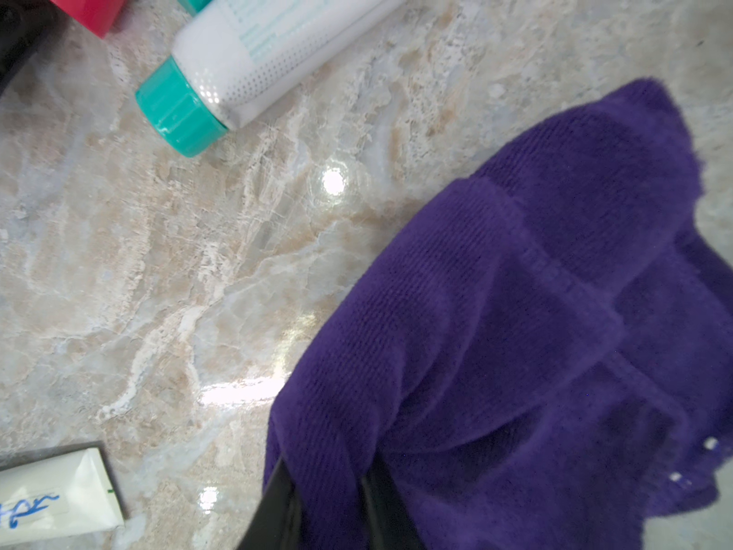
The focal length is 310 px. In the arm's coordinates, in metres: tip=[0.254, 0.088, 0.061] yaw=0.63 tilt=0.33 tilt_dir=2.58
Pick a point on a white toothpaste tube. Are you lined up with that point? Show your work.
White toothpaste tube: pixel (47, 499)
Where the gripper would land: (341, 451)
Error right in the picture ≈ -0.186 m
Error up in the picture ≈ -0.090 m
Picture right, in the arm's axes = (cos(yaw), sin(yaw)) = (cos(0.63), sin(0.63)) = (0.808, 0.589)
Picture up, in the arm's axes = (-sin(yaw), cos(yaw)) = (-0.589, 0.808)
Move = error right × picture right + error up × picture up = -0.186 × (0.808, 0.589) + (-0.090) × (-0.589, 0.808) = (-0.097, -0.182) m
Target = tip + move = (0.254, 0.088) + (-0.097, -0.182) = (0.157, -0.094) m
Length of the move = √((-0.097)² + (-0.182)²) = 0.206 m
Lined up (within 0.02 m)? 0.206 ≥ 0.02, so no
